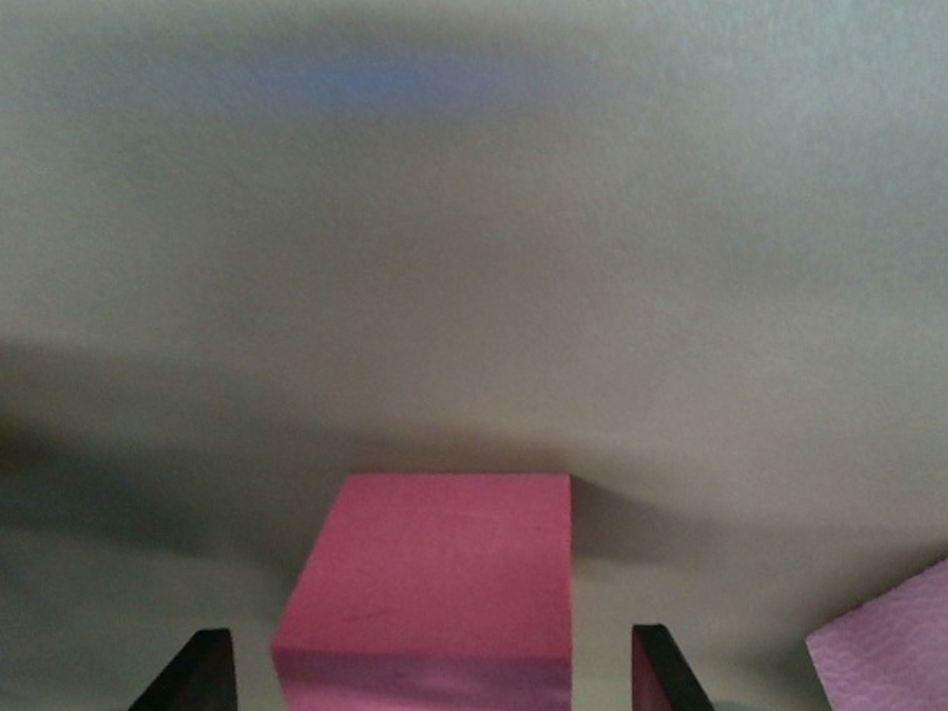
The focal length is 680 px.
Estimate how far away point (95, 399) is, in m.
0.18
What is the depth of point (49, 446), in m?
0.19
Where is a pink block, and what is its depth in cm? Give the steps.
Location: (423, 643)
Edges: (274, 639), (570, 639)
Apparent span = 570 − 274 = 296 px
Actual span ≈ 5.6 cm
Distance from the camera = focal length × actual span / apparent span = 680 × 5.6 / 296 = 12.9 cm
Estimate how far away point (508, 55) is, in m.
0.13
